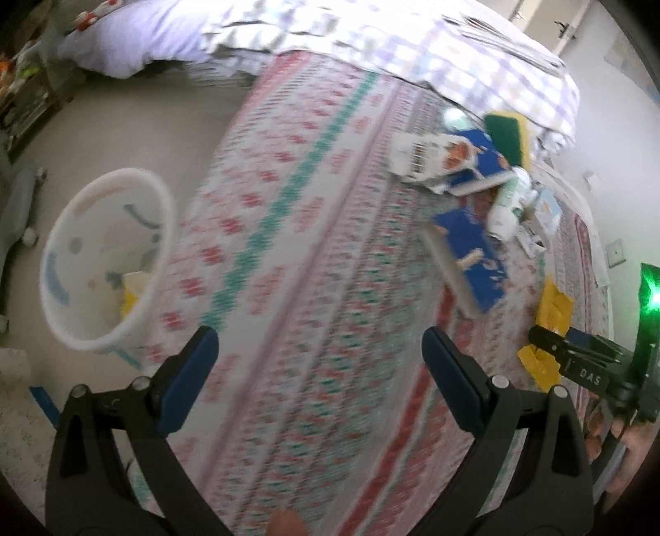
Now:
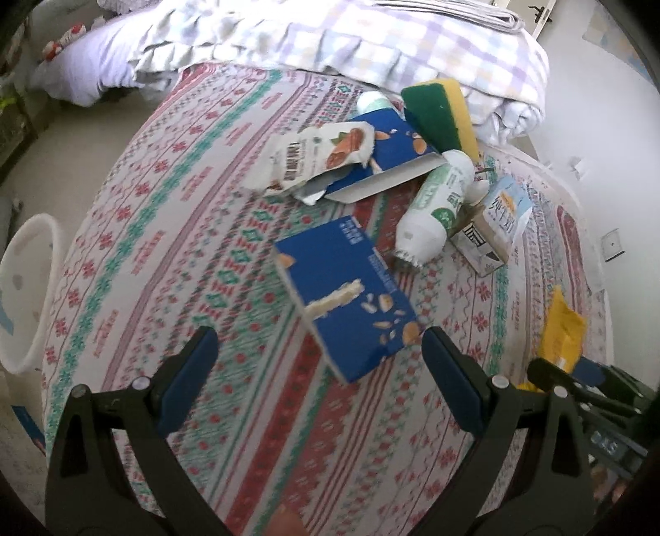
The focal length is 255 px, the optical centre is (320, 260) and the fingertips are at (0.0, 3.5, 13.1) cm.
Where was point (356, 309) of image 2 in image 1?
[481, 266]
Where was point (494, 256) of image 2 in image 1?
[541, 244]
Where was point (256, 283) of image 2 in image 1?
[410, 247]
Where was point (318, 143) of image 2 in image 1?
[436, 147]
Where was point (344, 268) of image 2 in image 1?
[470, 240]
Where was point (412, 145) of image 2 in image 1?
[497, 161]
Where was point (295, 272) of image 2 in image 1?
[449, 238]
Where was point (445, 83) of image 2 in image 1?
[519, 119]
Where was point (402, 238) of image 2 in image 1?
[494, 225]
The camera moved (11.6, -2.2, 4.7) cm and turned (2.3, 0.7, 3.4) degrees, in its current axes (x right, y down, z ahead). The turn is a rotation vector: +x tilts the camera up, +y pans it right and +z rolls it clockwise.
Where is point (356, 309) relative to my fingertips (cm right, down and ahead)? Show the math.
Match in image 1: (481, 266)
Lens distortion: too large to triangulate
Depth ≈ 14.0 cm
Right of the camera = (x − centre x) × depth / focal length = (356 − 320) × 14.0 / 255 = 2.0 cm
Down from the camera = (y − centre y) × depth / focal length = (309 − 260) × 14.0 / 255 = 2.7 cm
From the fingertips = (right, down, depth) − fingertips = (2.0, 2.7, 14.0) − (0.0, 3.5, 13.1) = (2.0, -0.8, 0.9) cm
Would closing now pinch that exact spot? maybe
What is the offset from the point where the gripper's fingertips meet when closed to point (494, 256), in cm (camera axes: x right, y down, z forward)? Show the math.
Match in image 1: (541, 244)
Lens distortion: too large to triangulate
Depth ≈ 16.9 cm
Right of the camera ≈ 13.9 cm
Down from the camera ≈ -0.3 cm
From the fingertips = (right, down, depth) − fingertips = (13.9, -0.3, 16.9) − (0.0, 3.5, 13.1) = (13.9, -3.8, 3.8) cm
Would closing now pinch that exact spot? no
